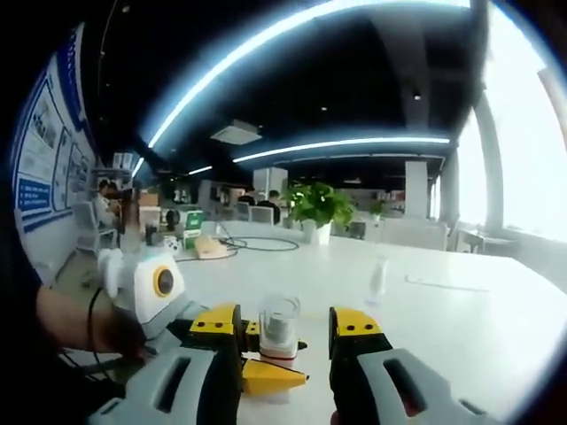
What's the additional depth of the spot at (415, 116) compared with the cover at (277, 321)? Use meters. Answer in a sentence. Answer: Relative to the cover at (277, 321), the spot at (415, 116) is further back by 2.28 meters.
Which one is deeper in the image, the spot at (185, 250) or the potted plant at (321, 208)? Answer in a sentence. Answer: Between the potted plant at (321, 208) and the spot at (185, 250), the object deeper in the scene is the potted plant at (321, 208).
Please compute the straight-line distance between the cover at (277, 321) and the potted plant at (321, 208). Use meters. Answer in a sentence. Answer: In the real scene, the cover at (277, 321) and the potted plant at (321, 208) are separated by 0.78 meters, point to point.
